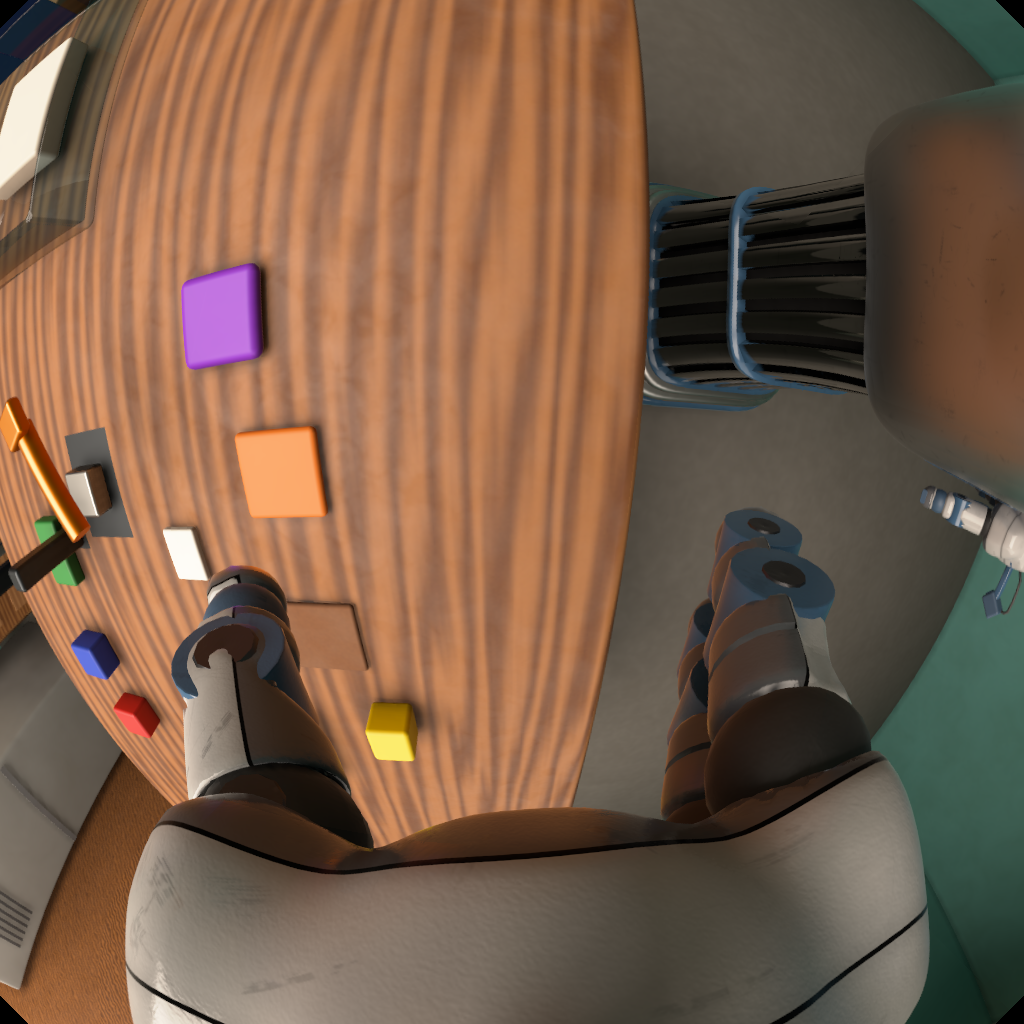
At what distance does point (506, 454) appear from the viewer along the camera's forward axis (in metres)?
0.339

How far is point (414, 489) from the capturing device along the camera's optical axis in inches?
13.61

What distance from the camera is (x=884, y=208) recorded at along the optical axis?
0.614 ft

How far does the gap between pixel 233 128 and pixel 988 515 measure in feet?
2.483

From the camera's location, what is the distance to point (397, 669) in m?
0.428

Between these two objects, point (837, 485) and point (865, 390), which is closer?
point (865, 390)

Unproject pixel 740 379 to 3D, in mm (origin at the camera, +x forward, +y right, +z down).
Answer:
(633, 392, -227)

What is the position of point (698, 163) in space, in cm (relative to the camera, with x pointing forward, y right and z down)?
(77.4, 49.0, -91.6)

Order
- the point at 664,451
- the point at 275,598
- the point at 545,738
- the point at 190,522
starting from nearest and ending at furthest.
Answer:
1. the point at 275,598
2. the point at 190,522
3. the point at 545,738
4. the point at 664,451

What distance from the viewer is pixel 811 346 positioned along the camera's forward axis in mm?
385

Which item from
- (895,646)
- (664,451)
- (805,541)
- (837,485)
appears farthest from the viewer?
(895,646)

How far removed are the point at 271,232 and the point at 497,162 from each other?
0.603 ft

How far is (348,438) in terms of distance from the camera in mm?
324

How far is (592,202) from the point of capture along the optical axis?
0.259 metres

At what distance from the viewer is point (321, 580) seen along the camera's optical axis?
0.377m

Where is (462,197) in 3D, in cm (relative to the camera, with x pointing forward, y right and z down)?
(25.3, -3.7, -23.2)

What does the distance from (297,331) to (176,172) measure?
221 mm

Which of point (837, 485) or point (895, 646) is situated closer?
point (837, 485)

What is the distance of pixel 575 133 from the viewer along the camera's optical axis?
0.232m

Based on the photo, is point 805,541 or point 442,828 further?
point 805,541

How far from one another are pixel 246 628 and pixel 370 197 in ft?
1.040

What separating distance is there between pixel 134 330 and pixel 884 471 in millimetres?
2006

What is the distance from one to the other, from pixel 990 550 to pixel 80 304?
3.035 ft
